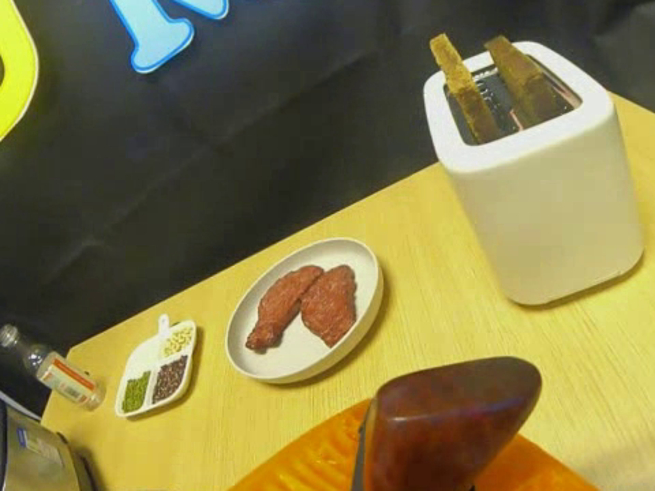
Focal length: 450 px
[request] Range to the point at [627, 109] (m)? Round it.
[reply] 0.42 m
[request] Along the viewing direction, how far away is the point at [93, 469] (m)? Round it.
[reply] 0.50 m
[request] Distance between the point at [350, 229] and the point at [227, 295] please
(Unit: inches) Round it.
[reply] 8 in
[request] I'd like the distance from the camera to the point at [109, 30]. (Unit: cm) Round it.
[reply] 55 cm
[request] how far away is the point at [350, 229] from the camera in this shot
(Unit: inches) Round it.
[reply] 23 in
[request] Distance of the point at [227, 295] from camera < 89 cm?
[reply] Yes
